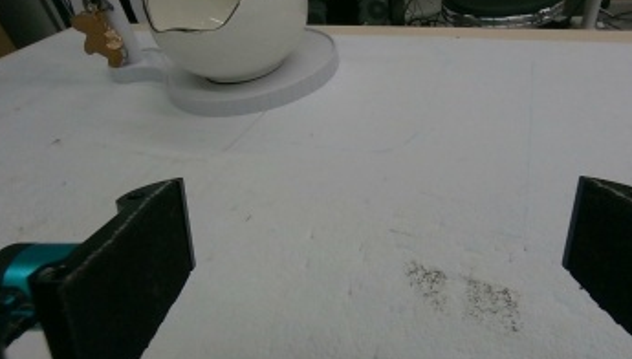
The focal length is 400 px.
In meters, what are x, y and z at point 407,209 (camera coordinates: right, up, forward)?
(0.052, -0.017, 0.221)

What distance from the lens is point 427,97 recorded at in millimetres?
308

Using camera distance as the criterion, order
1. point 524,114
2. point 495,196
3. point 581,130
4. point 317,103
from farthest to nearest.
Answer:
point 317,103, point 524,114, point 581,130, point 495,196

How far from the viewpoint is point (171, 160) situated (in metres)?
0.298

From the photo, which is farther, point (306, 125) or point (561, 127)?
point (306, 125)

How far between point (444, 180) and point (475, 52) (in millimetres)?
183

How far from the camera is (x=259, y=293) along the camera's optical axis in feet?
0.638

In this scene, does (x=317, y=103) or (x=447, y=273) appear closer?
(x=447, y=273)

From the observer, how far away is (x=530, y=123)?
0.263 metres

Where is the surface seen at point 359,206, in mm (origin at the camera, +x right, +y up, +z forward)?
(26, -15, 230)

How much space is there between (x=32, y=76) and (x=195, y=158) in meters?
0.343

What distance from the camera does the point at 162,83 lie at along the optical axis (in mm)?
413

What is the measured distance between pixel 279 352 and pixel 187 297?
5.8 centimetres

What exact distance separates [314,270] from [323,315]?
0.086 ft

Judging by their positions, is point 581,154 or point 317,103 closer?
point 581,154

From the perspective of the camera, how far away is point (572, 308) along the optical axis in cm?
16.2

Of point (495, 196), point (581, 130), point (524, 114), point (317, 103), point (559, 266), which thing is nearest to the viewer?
point (559, 266)

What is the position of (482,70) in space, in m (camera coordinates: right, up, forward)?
(0.141, 0.092, 0.328)

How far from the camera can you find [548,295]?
168mm

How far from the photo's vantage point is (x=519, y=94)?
29.2cm

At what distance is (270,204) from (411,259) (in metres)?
0.092

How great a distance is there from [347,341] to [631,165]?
191 mm

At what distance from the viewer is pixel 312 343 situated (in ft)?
0.561
